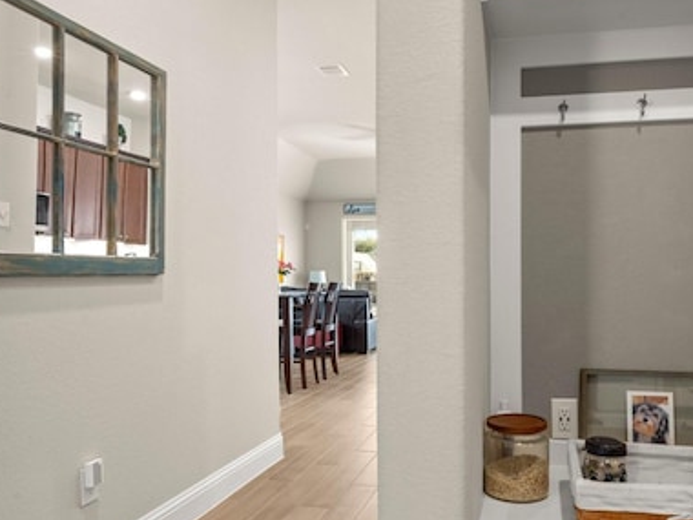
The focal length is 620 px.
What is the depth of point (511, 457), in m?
1.382
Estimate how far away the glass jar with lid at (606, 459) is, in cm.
128.1
